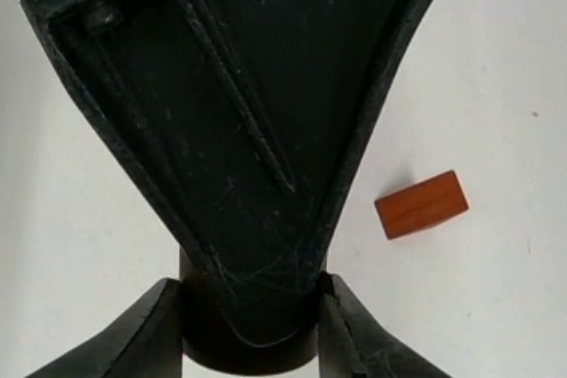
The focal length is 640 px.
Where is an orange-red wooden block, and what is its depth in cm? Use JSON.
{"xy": [420, 204], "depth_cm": 42.6}
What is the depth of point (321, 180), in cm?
12.2
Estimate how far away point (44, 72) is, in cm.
39.0
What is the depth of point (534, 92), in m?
0.527
